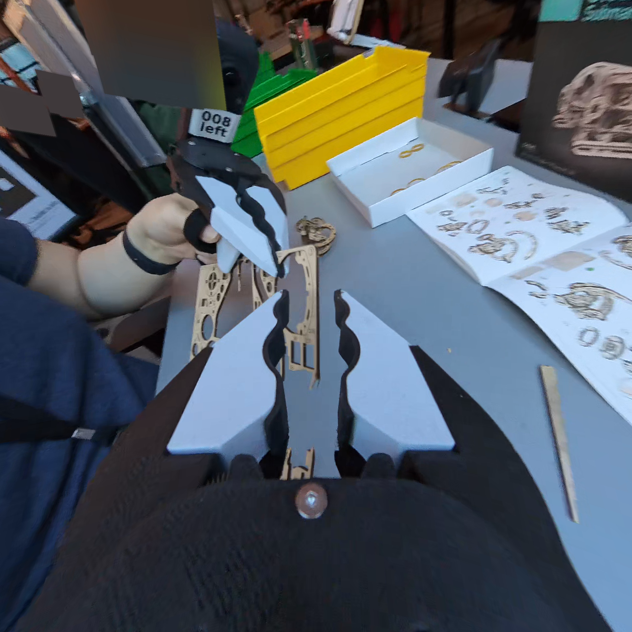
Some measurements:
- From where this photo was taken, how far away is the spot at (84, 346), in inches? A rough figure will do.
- Approx. 12 inches
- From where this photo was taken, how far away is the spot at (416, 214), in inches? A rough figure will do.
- Approx. 14 inches
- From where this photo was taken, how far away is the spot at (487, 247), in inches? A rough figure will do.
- Approx. 11 inches
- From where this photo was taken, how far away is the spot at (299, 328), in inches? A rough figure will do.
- Approx. 7 inches
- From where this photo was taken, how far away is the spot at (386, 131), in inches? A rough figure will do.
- Approx. 18 inches
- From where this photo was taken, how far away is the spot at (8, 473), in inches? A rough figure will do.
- Approx. 8 inches
